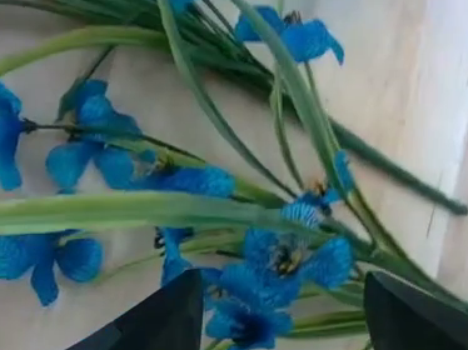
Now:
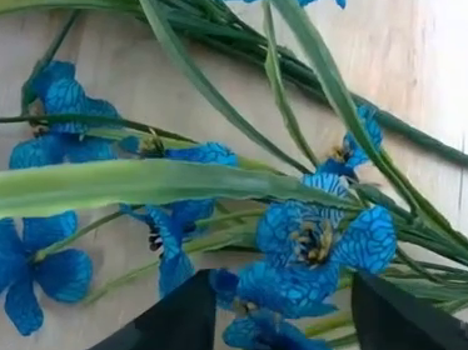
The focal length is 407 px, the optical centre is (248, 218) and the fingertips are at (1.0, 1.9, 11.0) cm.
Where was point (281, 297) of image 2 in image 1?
[252, 294]
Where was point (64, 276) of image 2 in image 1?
[79, 260]
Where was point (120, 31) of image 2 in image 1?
[149, 55]
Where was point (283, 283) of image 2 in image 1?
[257, 283]
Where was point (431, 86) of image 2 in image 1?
[418, 128]
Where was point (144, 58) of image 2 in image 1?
[166, 80]
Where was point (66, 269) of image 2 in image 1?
[82, 254]
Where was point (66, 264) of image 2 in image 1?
[82, 250]
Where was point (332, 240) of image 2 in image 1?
[301, 258]
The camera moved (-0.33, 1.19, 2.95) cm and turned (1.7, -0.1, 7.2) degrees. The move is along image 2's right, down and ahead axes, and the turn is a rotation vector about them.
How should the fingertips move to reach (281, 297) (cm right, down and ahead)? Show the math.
In image 1: (252, 294)
Lens distortion: small
Without the rotation = (252, 294) rotated by (-1.7, 0.1, -7.2) degrees = (263, 305)
Parallax in x = 263 - 281 = -18 px
Pixels from centre = 263 - 248 = 15 px
Depth = (focal length × move right - pixels from centre × move ahead) / parallax = (407 × (-0.33) - 15 × 2.95) / (-18) = (-134.31 - 44.25) / (-18) = -178.56 / (-18) = 9.9 cm
Right of the camera = (x - centre x) × depth / focal length = (281 - 248) × 9.9 / 407 = 0.8 cm
Down from the camera = (y - centre y) × depth / focal length = (297 - 218) × 9.9 / 407 = 1.9 cm
From the fingertips = (right, down, depth) - fingertips = (0.8, 1.9, 9.9) - (1.0, 1.9, 11.0) = (-0.2, 0.0, -1.1) cm
Between the fingers? yes
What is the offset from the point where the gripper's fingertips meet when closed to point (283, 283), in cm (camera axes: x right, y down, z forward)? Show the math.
In image 1: (257, 283)
Lens distortion: small
Without the rotation = (257, 283) rotated by (-1.7, 0.1, -7.2) degrees = (267, 294)
Parallax in x = 267 - 283 = -16 px
Pixels from centre = 267 - 248 = 19 px
Depth = (focal length × move right - pixels from centre × move ahead) / parallax = (407 × (-0.33) - 19 × 2.95) / (-16) = (-134.31 - 56.05) / (-16) = -190.36 / (-16) = 11.9 cm
Right of the camera = (x - centre x) × depth / focal length = (283 - 248) × 11.9 / 407 = 1.0 cm
Down from the camera = (y - centre y) × depth / focal length = (283 - 218) × 11.9 / 407 = 1.9 cm
From the fingertips = (right, down, depth) - fingertips = (1.0, 1.9, 11.9) - (1.0, 1.9, 11.0) = (0.0, 0.0, 0.9) cm
Between the fingers? maybe
